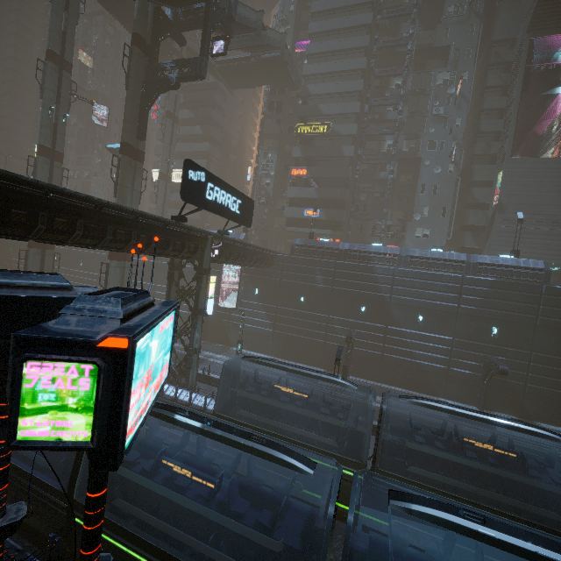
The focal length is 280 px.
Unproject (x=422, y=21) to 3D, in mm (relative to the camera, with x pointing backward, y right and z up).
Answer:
(-41656, 21154, 38467)

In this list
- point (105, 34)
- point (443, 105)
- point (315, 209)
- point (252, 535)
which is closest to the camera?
point (252, 535)

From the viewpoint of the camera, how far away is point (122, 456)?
3182mm

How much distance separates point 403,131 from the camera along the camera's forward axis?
130 feet

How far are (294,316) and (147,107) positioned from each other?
962 inches

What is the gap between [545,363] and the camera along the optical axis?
24.2 metres

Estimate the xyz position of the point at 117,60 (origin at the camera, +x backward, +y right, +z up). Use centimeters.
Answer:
(-6028, -3513, 4738)

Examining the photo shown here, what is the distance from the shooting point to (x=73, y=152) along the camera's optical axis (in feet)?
212

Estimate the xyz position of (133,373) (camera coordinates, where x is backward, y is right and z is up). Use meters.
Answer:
(-3.29, -1.72, -1.10)

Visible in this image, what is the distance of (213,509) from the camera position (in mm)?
8039

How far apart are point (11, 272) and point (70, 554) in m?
11.7

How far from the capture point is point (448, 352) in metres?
26.7

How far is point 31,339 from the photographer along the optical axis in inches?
114

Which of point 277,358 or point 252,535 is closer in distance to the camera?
point 252,535

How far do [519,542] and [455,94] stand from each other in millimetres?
47552

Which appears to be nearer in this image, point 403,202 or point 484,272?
point 484,272

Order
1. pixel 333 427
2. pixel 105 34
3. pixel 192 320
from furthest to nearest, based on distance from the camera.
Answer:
pixel 105 34 → pixel 192 320 → pixel 333 427

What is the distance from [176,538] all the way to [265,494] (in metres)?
2.68

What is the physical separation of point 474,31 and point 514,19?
518 cm

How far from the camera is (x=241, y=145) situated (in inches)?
2349

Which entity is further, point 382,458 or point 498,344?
point 498,344

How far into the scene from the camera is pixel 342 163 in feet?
131

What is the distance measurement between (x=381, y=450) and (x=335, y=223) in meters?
30.9
